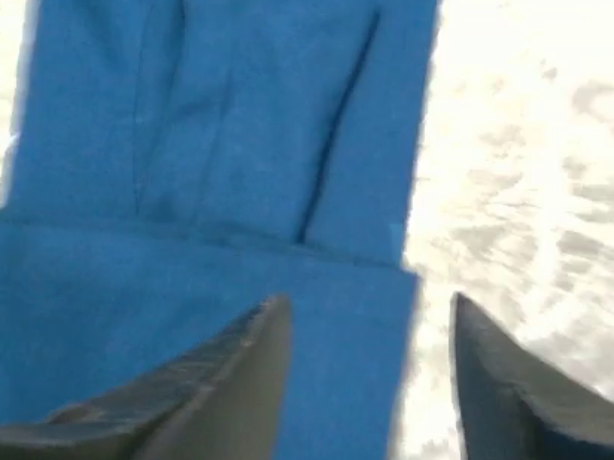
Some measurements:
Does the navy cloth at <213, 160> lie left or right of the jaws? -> left
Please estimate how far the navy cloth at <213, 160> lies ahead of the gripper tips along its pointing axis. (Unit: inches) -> 5.2 inches
